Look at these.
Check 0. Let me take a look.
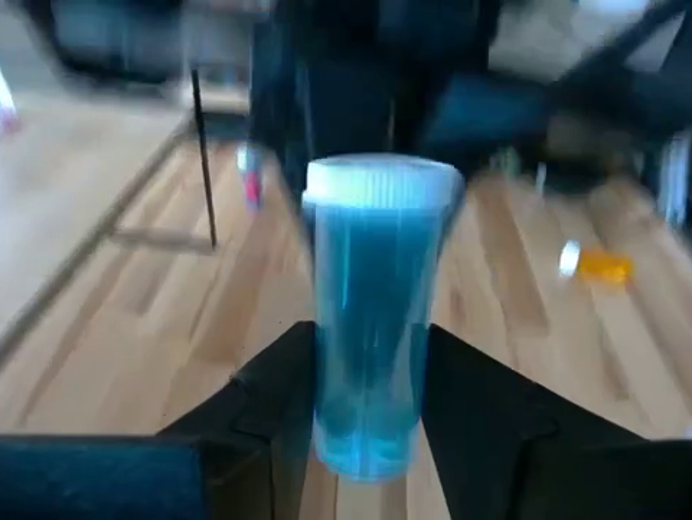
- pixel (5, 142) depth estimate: 32.6 cm.
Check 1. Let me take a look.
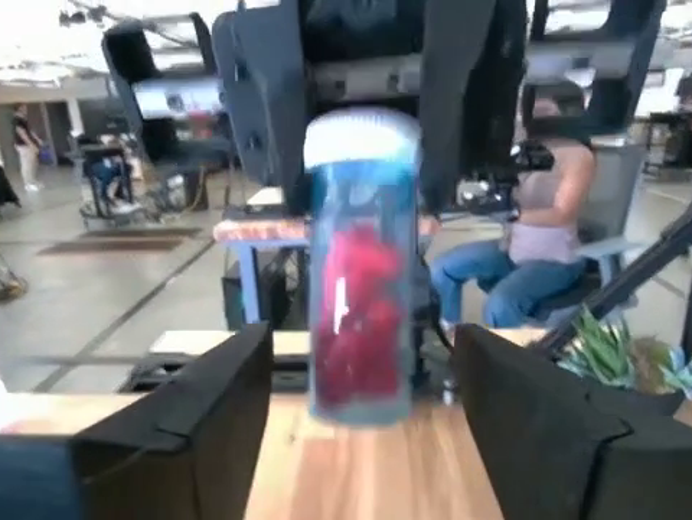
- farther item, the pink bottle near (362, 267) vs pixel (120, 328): Pixel (120, 328).
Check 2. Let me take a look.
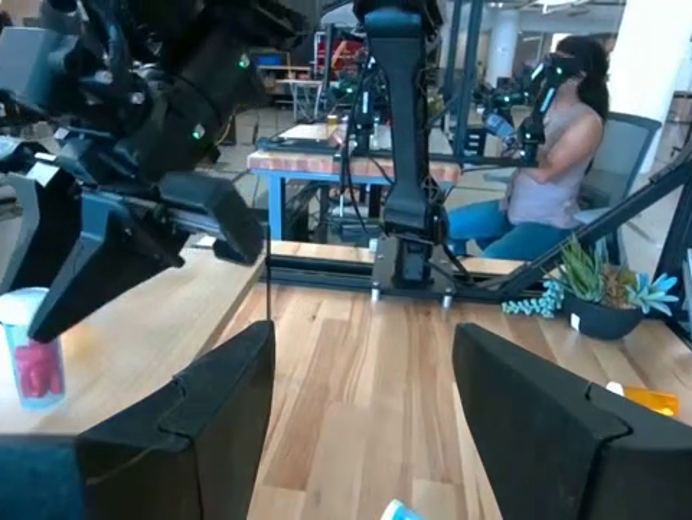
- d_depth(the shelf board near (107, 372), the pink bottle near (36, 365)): 5.3 cm.
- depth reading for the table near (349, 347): 59.1 cm.
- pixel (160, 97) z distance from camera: 23.6 cm.
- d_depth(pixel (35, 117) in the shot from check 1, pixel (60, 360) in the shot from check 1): 263.0 cm.
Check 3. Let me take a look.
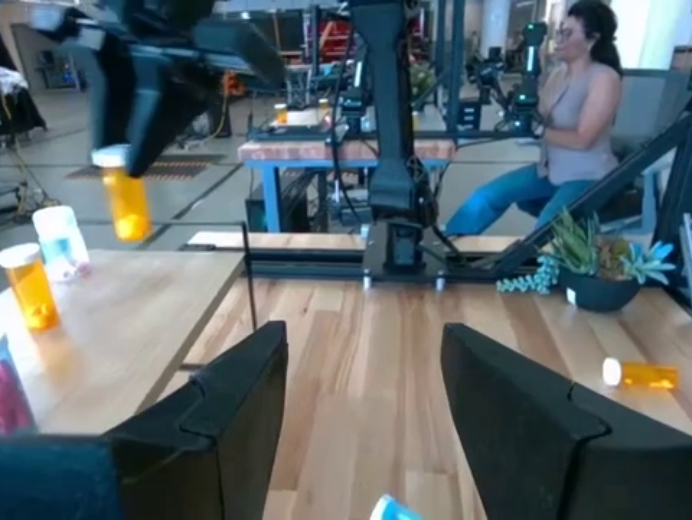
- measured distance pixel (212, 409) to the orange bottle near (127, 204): 25.6 cm.
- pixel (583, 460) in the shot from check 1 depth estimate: 6.4 cm.
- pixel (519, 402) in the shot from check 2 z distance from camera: 7.8 cm.
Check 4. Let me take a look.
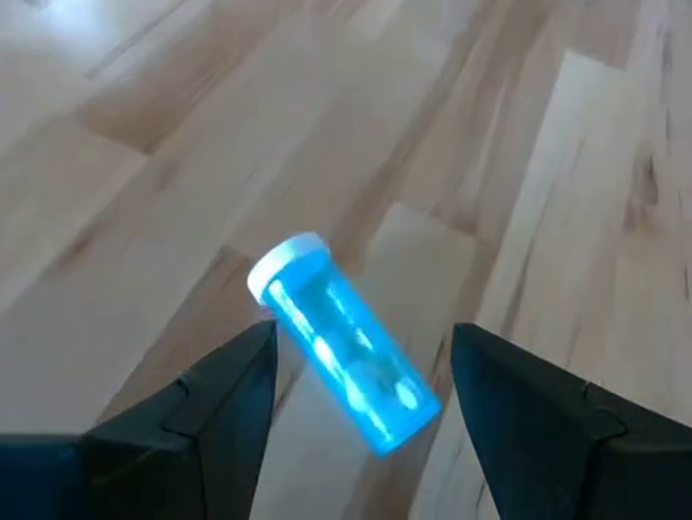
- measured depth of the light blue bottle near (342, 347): 13.2 cm.
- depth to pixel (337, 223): 17.3 cm.
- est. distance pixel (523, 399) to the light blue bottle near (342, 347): 6.3 cm.
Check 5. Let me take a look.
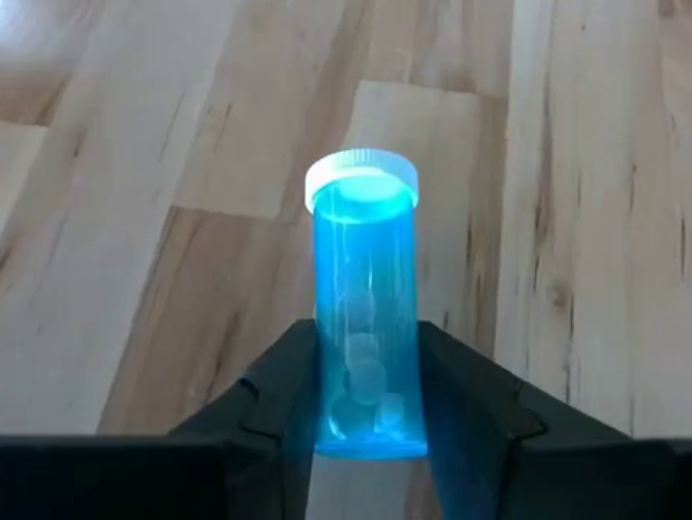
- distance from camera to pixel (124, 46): 14.0 cm.
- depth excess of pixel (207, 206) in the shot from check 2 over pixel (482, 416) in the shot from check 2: 13.9 cm.
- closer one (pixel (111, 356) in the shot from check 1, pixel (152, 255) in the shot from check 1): Pixel (111, 356) in the shot from check 1.
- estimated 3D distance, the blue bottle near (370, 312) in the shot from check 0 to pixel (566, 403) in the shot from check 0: 3.6 cm.
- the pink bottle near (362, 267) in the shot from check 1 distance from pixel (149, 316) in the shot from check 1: 311.7 cm.
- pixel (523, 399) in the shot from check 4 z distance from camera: 7.6 cm.
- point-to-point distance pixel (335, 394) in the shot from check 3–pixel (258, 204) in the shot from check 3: 183.2 cm.
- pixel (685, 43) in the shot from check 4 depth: 27.3 cm.
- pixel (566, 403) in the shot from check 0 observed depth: 6.9 cm.
